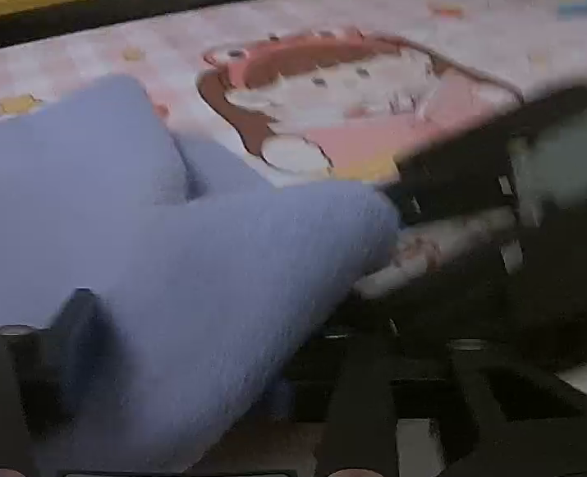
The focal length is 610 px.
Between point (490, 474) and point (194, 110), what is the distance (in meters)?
0.346

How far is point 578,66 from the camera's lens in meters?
0.452

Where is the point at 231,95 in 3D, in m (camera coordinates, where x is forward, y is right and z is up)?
(0.402, -0.041, 0.095)

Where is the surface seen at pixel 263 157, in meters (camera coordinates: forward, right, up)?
(0.336, -0.017, 0.045)

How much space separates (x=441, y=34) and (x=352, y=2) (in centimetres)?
12.1

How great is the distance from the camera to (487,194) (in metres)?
0.193

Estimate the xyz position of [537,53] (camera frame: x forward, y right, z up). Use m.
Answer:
(0.475, 0.212, 0.147)

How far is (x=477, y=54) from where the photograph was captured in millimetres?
471

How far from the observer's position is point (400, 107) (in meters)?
0.388

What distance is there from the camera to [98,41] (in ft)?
1.616

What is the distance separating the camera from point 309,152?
0.341 meters

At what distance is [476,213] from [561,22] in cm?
45.1

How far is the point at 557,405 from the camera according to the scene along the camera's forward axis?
3.26 inches

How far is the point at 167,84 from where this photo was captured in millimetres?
416

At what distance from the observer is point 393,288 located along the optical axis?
15.3 centimetres

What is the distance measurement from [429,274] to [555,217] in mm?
36

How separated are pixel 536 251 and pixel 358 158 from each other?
0.206m
